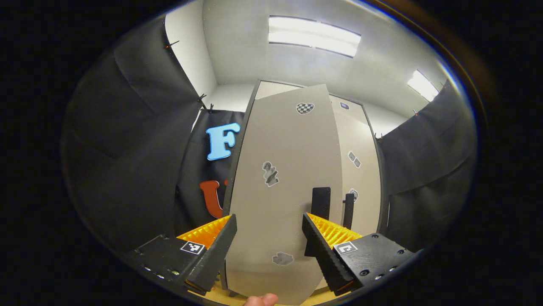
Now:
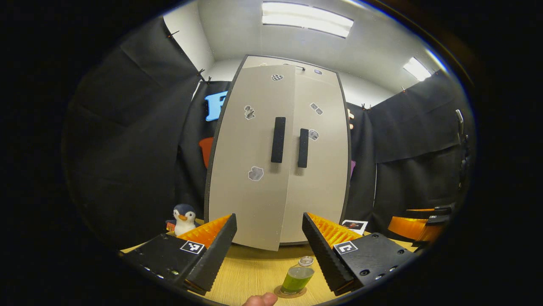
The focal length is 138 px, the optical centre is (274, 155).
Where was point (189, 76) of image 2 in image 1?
[189, 102]
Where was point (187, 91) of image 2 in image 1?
[186, 120]
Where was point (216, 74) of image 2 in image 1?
[219, 101]
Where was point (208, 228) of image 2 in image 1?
on the gripper
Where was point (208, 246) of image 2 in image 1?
on the gripper
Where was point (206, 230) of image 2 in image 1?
on the gripper
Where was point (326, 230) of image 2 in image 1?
on the gripper
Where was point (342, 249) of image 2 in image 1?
on the gripper
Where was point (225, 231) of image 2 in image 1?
on the gripper
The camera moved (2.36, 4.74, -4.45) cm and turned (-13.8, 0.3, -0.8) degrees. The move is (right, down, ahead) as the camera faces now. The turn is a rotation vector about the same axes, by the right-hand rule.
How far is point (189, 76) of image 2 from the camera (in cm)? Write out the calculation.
In image 1: (189, 102)
Lens distortion: too large to triangulate
Depth by eye ≈ 63.2 cm
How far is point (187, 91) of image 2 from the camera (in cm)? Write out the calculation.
In image 1: (186, 120)
Lens distortion: too large to triangulate
Depth by eye ≈ 66.5 cm
